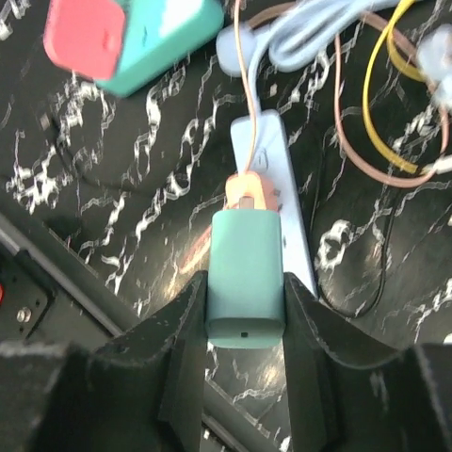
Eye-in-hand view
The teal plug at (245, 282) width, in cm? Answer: 2.6 cm
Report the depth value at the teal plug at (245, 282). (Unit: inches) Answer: 4.8 in
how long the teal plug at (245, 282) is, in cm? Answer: 5.1 cm
